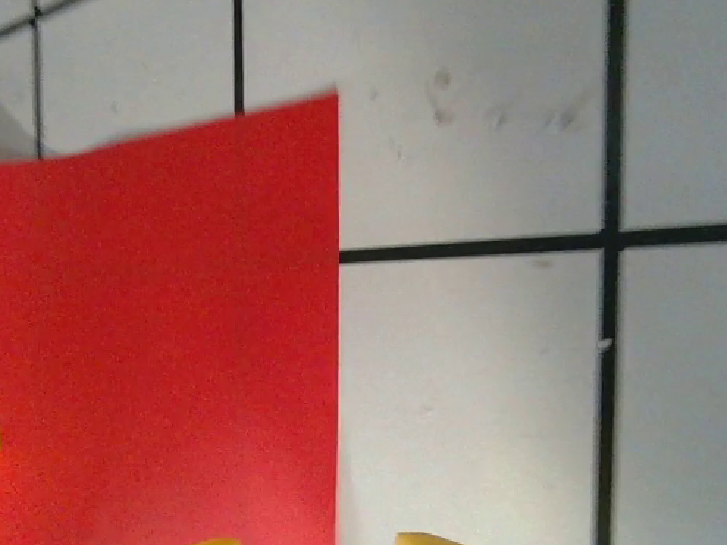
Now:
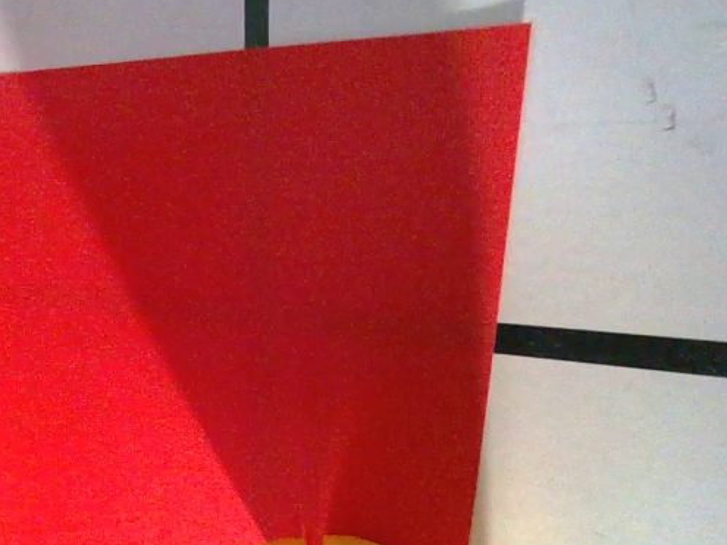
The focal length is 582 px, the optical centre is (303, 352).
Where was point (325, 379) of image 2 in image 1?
[270, 289]
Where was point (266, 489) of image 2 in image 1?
[243, 356]
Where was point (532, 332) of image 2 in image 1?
[357, 251]
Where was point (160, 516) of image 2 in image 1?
[189, 384]
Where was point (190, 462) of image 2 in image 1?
[205, 348]
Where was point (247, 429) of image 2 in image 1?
[234, 323]
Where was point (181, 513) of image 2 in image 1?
[200, 380]
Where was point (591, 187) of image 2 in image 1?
[373, 183]
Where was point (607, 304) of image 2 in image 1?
[384, 233]
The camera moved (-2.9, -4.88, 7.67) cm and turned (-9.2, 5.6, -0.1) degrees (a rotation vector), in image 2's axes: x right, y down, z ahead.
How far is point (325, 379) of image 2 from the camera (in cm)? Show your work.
Same point in image 1: (270, 289)
Lens distortion: small
Corrected for the turn = (270, 289) rotated by (9.2, -5.6, 0.1) degrees = (211, 191)
Parallax in y = 191 − 379 = -188 px
Pixels from centre = 191 − 352 = -161 px
Depth = (focal length × move down − pixels from centre × move ahead) / parallax = (582 × (-4.88) − (-161) × 7.67) / (-188) = (-2840.16 − (-1234.87)) / (-188) = -1605.29 / (-188) = 8.5 cm
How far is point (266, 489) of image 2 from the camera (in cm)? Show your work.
Same point in image 1: (243, 356)
Lens distortion: small
Corrected for the turn = (243, 356) rotated by (9.2, -5.6, 0.1) degrees = (184, 261)
Parallax in y = 261 − 489 = -228 px
Pixels from centre = 261 − 352 = -91 px
Depth = (focal length × move down − pixels from centre × move ahead) / parallax = (582 × (-4.88) − (-91) × 7.67) / (-228) = (-2840.16 − (-697.97)) / (-228) = -2142.19 / (-228) = 9.4 cm
